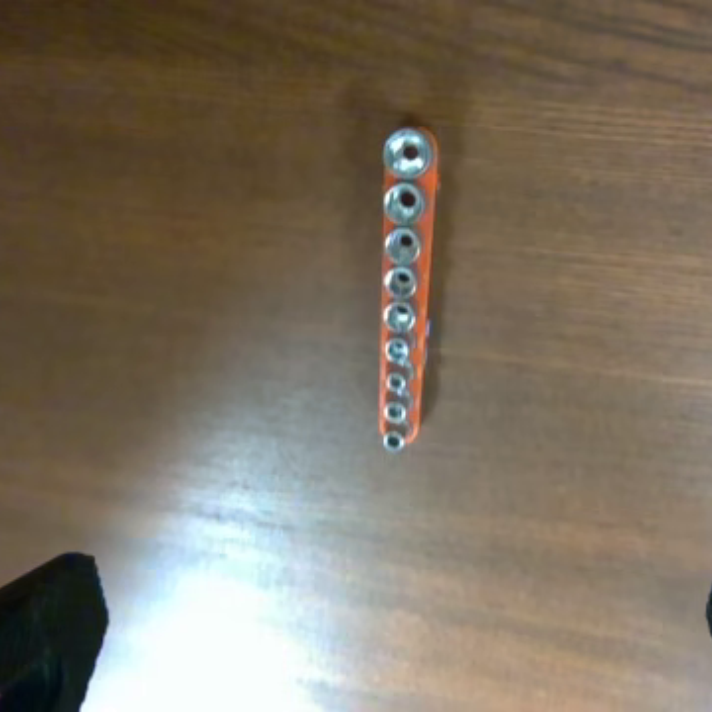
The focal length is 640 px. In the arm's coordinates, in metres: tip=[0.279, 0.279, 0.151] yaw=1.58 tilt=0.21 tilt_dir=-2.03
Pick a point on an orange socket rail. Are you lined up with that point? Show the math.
Orange socket rail: at (412, 151)
Going straight down, the gripper lands at: (491, 299)
Offset right in the image ≈ -0.028 m
Offset up in the image ≈ 0.054 m
Image right, in the arm's axes = (cos(yaw), sin(yaw)) = (cos(1.58), sin(1.58)) = (-0.009, 1.000)
Image up, in the arm's axes = (-sin(yaw), cos(yaw)) = (-1.000, -0.009)
Move = offset right × image right + offset up × image up = -0.028 × (-0.009, 1.000) + 0.054 × (-1.000, -0.009) = (-0.054, -0.028) m
Goal = tip + move = (0.279, 0.279) + (-0.054, -0.028) = (0.225, 0.251) m
Distance to move = √((-0.054)² + (-0.028)²) = 0.061 m
Lined up (within 0.02 m)? 0.061 ≥ 0.02, so no
